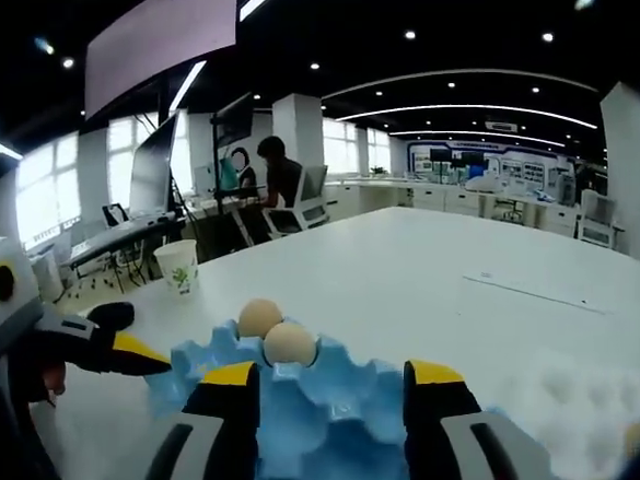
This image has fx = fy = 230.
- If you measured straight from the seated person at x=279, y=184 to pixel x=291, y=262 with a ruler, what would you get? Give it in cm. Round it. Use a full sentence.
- The distance from the seated person at x=279, y=184 to pixel x=291, y=262 is 154 centimeters.
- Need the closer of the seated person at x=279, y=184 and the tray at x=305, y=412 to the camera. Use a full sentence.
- Between the seated person at x=279, y=184 and the tray at x=305, y=412, the one more in the foreground is the tray.
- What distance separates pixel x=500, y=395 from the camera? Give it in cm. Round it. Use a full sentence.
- From where the picture was taken, pixel x=500, y=395 is about 11 centimeters away.
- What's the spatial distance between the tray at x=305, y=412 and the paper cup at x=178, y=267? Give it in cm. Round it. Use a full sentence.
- The paper cup at x=178, y=267 lies at a distance from the tray at x=305, y=412 of about 27 centimeters.
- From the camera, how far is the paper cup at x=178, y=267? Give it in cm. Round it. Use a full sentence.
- The distance between the lens and the paper cup at x=178, y=267 is 29 centimeters.
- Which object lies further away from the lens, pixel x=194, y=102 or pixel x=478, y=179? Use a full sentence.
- Checking pixel x=194, y=102 against pixel x=478, y=179, the farther from the camera turns out to be pixel x=194, y=102.
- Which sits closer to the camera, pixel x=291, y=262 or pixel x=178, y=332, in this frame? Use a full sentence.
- Of pixel x=291, y=262 and pixel x=178, y=332, the one in front from the camera's view is pixel x=178, y=332.
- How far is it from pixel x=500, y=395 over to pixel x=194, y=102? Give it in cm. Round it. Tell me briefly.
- The Euclidean distance from pixel x=500, y=395 to pixel x=194, y=102 measures 513 centimeters.
